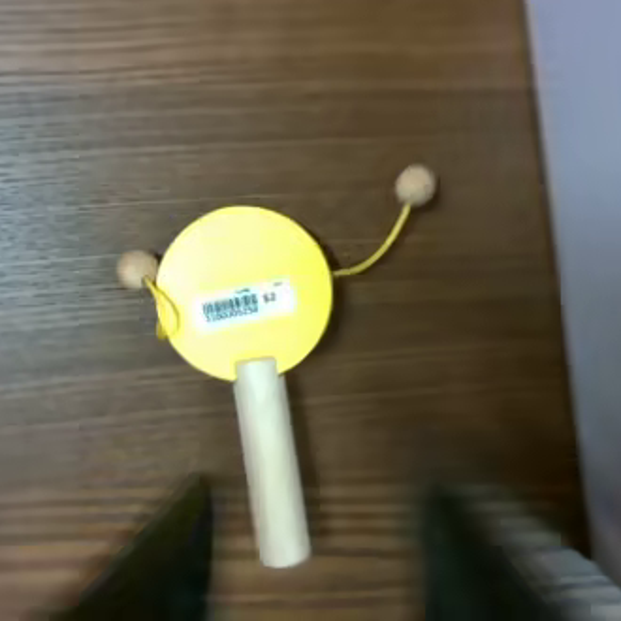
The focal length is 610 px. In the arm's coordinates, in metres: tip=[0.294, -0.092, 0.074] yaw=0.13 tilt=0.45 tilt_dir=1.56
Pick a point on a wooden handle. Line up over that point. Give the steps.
Wooden handle: pixel (264, 411)
Where the gripper would land: (297, 393)
Offset right in the image ≈ -0.009 m
Offset up in the image ≈ -0.002 m
Image right, in the arm's axes = (cos(yaw), sin(yaw)) = (cos(0.13), sin(0.13)) = (0.992, 0.130)
Image up, in the arm's axes = (-sin(yaw), cos(yaw)) = (-0.130, 0.992)
Move = offset right × image right + offset up × image up = -0.009 × (0.992, 0.130) + (-0.002) × (-0.130, 0.992) = (-0.009, -0.003) m
Goal = tip + move = (0.294, -0.092) + (-0.009, -0.003) = (0.285, -0.095) m
Distance to move = √((-0.009)² + (-0.003)²) = 0.009 m
Lined up before moving (within 0.02 m)? 0.009 < 0.02, so yes
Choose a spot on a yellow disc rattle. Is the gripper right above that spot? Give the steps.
Yellow disc rattle: pixel (238, 283)
Where the gripper would land: (297, 393)
Offset right in the image ≈ -0.017 m
Offset up in the image ≈ 0.033 m
Image right, in the arm's axes = (cos(yaw), sin(yaw)) = (cos(0.13), sin(0.13)) = (0.992, 0.130)
Image up, in the arm's axes = (-sin(yaw), cos(yaw)) = (-0.130, 0.992)
Move = offset right × image right + offset up × image up = -0.017 × (0.992, 0.130) + 0.033 × (-0.130, 0.992) = (-0.021, 0.031) m
Goal = tip + move = (0.294, -0.092) + (-0.021, 0.031) = (0.273, -0.061) m
Distance to move = √((-0.021)² + 0.031²) = 0.037 m
Lined up (within 0.02 m)? 0.037 ≥ 0.02, so no
